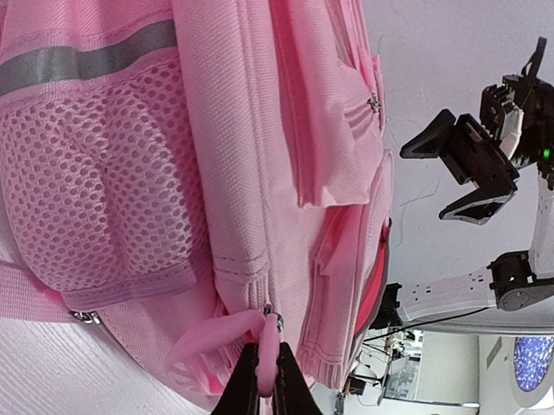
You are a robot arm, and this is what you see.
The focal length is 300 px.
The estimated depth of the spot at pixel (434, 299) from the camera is 46.3 cm.
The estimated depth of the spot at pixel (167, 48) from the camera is 7.5 cm.
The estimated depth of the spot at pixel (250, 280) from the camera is 9.0 cm.
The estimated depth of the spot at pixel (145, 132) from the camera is 8.0 cm.
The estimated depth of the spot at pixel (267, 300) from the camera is 9.5 cm.
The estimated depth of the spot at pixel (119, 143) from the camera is 7.9 cm.
